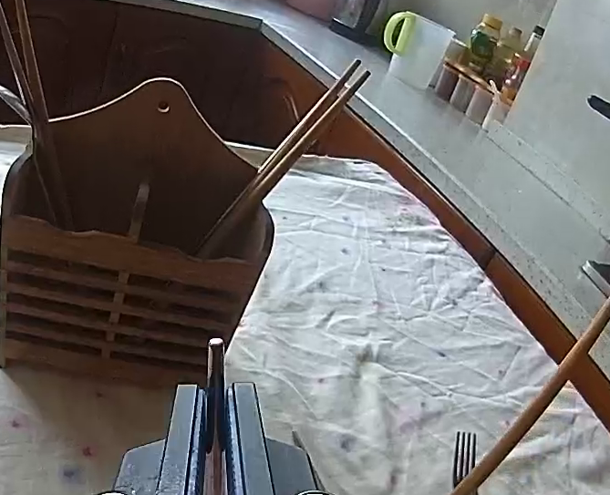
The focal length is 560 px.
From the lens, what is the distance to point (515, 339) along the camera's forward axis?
1.916 feet

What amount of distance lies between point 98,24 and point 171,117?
3.464ft

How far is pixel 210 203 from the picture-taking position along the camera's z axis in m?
0.343

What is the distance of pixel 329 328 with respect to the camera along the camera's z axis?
48.4 centimetres

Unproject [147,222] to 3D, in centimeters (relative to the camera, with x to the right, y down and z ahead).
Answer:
(-9.7, -1.5, 33.8)

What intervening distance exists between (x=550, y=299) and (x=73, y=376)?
0.542 meters

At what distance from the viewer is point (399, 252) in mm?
652

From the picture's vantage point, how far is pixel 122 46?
124.4 cm

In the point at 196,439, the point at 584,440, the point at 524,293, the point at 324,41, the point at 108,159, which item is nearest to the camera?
the point at 196,439

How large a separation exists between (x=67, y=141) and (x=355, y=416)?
278mm

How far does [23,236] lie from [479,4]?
1511mm

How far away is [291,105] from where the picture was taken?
1212mm

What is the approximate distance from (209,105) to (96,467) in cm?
125.2

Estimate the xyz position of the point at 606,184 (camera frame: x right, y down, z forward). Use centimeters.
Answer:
(54.0, -11.0, 89.2)

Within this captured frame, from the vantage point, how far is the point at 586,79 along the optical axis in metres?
0.926

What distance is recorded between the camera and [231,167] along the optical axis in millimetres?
338

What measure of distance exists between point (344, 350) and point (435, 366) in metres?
0.095

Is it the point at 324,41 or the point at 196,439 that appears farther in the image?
the point at 324,41

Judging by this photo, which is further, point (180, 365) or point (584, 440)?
point (584, 440)

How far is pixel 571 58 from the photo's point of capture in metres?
0.954

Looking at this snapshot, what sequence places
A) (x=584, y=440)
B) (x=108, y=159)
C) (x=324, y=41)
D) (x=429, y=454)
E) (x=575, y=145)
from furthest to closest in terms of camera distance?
1. (x=324, y=41)
2. (x=575, y=145)
3. (x=584, y=440)
4. (x=429, y=454)
5. (x=108, y=159)

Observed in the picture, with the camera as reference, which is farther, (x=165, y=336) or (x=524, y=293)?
(x=524, y=293)

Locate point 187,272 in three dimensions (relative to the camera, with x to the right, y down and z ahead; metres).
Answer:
(-0.064, 0.013, 0.302)
